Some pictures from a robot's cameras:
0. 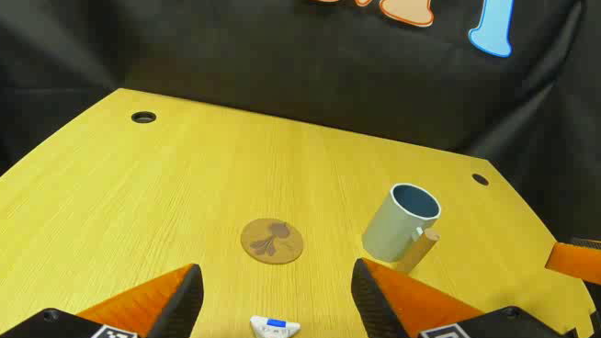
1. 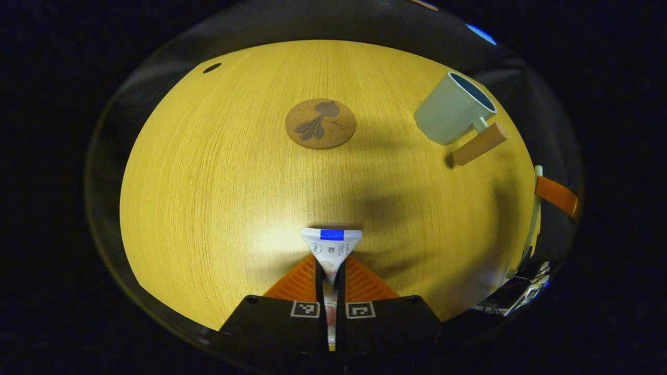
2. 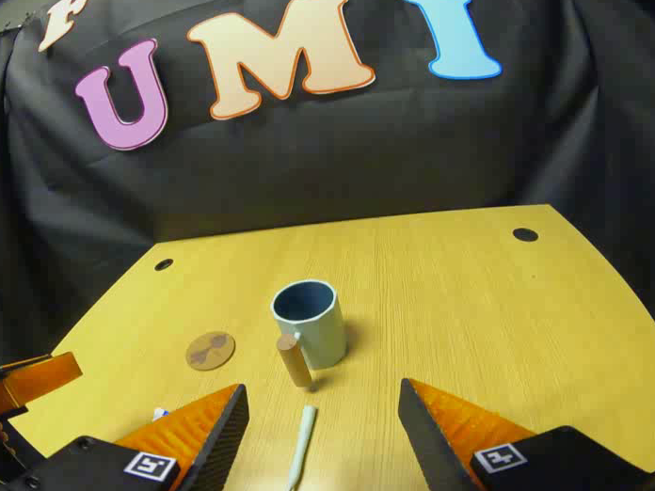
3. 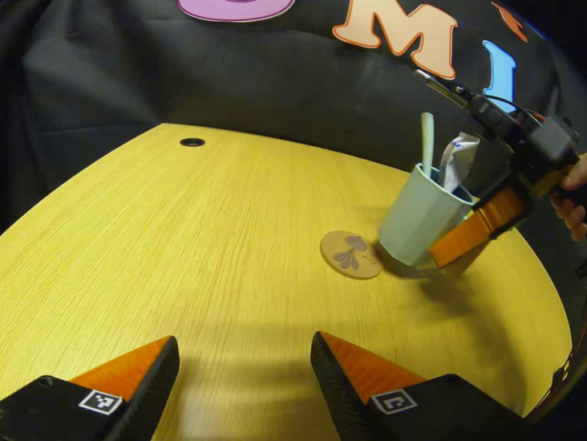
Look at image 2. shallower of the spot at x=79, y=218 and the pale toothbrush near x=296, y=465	the pale toothbrush near x=296, y=465
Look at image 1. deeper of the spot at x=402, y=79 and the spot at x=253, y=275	the spot at x=402, y=79
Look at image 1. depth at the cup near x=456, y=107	12 cm
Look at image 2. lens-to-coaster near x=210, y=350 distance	39 cm
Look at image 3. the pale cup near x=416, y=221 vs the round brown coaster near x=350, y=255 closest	the pale cup
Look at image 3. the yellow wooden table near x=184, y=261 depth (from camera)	24 cm
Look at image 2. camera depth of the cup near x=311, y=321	29 cm
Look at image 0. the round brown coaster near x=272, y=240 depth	36 cm
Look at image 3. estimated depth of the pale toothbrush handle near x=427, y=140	22 cm
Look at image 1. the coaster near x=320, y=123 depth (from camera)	18 cm
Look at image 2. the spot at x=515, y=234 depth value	51 cm
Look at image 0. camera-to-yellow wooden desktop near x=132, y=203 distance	35 cm
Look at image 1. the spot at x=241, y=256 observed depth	14 cm
